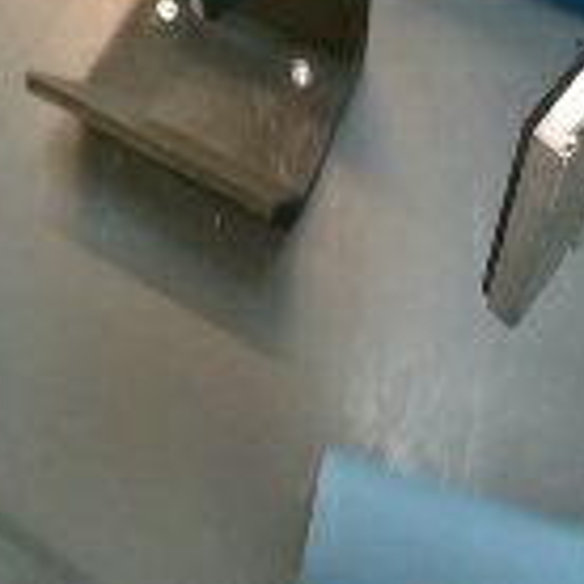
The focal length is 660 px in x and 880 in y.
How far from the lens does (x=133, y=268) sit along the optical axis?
0.959 feet

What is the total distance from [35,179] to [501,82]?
0.230 metres

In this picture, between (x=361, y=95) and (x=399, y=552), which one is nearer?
(x=399, y=552)

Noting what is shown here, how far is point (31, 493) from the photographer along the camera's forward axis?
258mm

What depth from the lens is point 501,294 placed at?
0.419 feet

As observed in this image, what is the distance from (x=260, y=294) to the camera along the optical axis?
0.287 metres

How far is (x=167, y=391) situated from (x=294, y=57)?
13.9cm

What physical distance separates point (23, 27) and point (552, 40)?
0.914 ft

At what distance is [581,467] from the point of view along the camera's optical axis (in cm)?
25.6

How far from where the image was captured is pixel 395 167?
31.0 centimetres

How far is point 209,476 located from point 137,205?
102 mm

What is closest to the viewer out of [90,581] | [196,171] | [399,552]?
[399,552]

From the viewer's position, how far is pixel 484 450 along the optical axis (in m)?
0.260

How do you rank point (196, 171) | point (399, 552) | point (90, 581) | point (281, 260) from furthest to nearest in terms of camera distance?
point (281, 260), point (196, 171), point (90, 581), point (399, 552)

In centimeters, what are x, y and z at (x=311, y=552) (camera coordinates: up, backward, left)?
(-6.4, -22.1, -0.7)

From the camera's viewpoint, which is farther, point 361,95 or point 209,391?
point 361,95

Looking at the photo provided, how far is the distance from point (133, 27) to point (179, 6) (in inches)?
0.99

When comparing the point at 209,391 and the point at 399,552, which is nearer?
the point at 399,552

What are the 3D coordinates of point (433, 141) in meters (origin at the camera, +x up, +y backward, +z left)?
(0.055, -0.315, -0.069)

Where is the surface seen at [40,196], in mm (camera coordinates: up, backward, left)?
(33, -307, 115)

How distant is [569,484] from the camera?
0.833 ft

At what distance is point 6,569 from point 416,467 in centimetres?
14.9

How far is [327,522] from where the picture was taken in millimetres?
222
